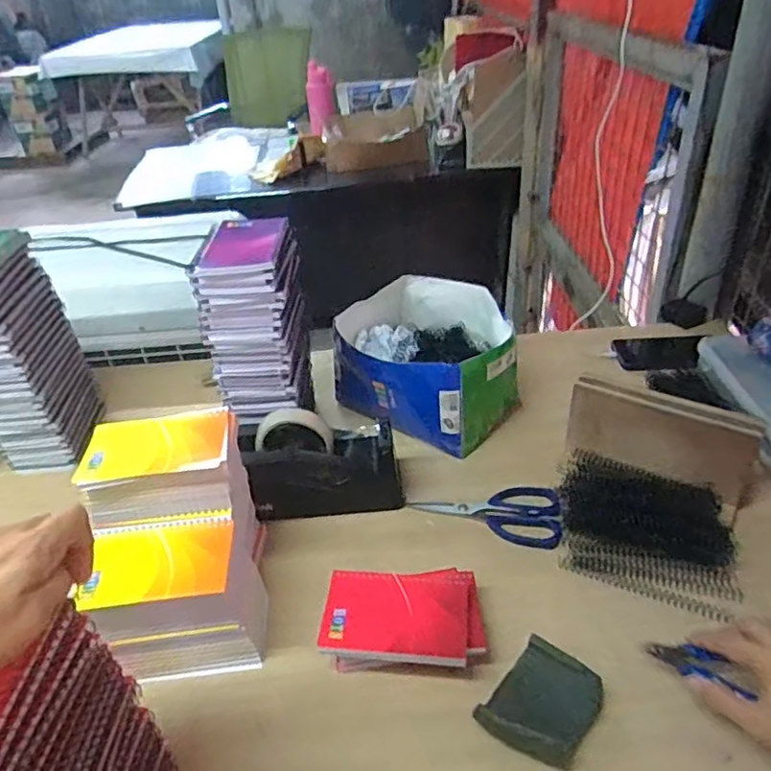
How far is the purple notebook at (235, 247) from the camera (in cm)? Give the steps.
Endpoints: (193, 272), (287, 220)
Physical span ≈ 12.0 cm
Span in the image = √((287 − 193)² + (272 − 220)²) = 107 px
Focal length ≈ 610 px
Distance from the camera = focal length × physical span / span in the image = 610 × 12.0 / 107 = 68.4 cm
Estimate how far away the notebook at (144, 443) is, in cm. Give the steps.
Endpoints: (83, 456), (228, 436)
Physical span ≈ 13.7 cm
Span in the image = √((228 − 83)² + (456 − 436)²) = 146 px
Distance from the camera = focal length × physical span / span in the image = 610 × 13.7 / 146 = 57.2 cm
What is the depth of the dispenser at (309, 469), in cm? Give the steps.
Endpoints: (248, 475), (398, 462)
Physical span ≈ 17.3 cm
Span in the image = √((398 − 248)² + (475 − 462)²) = 151 px
Distance from the camera = focal length × physical span / span in the image = 610 × 17.3 / 151 = 69.9 cm
